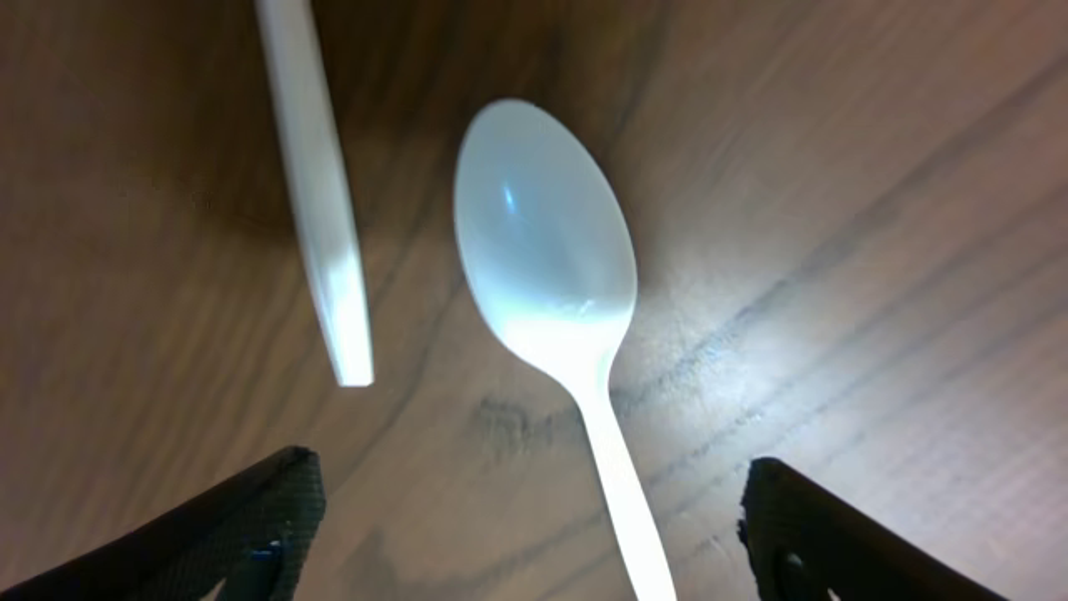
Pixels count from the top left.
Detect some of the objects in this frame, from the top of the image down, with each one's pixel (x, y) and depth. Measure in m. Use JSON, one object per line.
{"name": "white plastic utensil handle", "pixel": [319, 192], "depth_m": 0.117}
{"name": "white plastic spoon", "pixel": [543, 236], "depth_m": 0.119}
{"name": "white plastic utensil handle", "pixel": [641, 546], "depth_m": 0.156}

